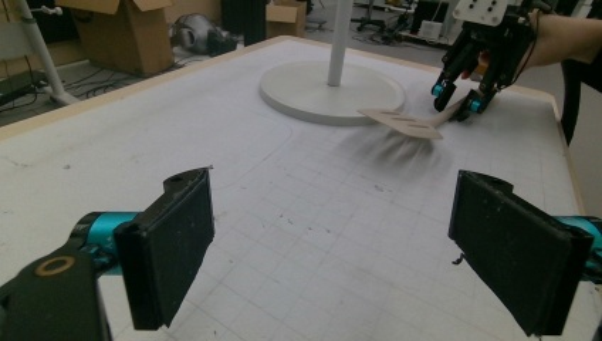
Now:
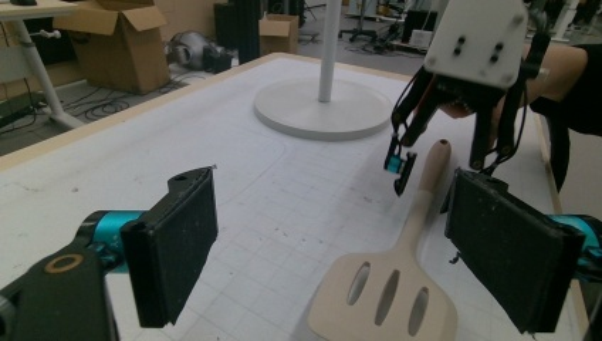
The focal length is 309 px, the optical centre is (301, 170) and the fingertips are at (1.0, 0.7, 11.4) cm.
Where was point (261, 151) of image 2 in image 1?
[266, 133]
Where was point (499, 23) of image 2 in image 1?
out of view
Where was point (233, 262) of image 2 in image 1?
[234, 249]
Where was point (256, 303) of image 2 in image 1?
[257, 294]
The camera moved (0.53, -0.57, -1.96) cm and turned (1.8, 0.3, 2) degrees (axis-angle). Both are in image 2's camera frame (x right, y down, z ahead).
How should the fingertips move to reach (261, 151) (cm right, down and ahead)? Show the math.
In image 1: (266, 133)
Lens distortion: small
Without the rotation = (266, 133) rotated by (-1.8, -0.3, -2) degrees = (263, 144)
Disparity in y = 144 - 151 = -7 px, too small to triangulate
Depth by eye ≈ 36.4 cm
Right of the camera = (x - centre x) * depth / focal length = (261 - 301) * 36.4 / 309 = -4.7 cm
Down from the camera = (y - centre y) * depth / focal length = (151 - 170) * 36.4 / 309 = -2.2 cm
From the fingertips = (right, down, depth) - fingertips = (-4.7, -2.2, 36.4) - (1.0, 0.7, 11.4) = (-5.7, -2.9, 25.0) cm
Between the fingers? no
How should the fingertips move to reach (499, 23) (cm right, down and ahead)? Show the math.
In image 1: out of view, so can't triangulate
Depth by eye ≈ 18.3 cm
Right of the camera ≈ 11.9 cm
Down from the camera ≈ -8.8 cm
From the fingertips = (right, down, depth) - fingertips = (11.9, -8.8, 18.3) - (1.0, 0.7, 11.4) = (10.9, -9.5, 6.9) cm
Between the fingers? no
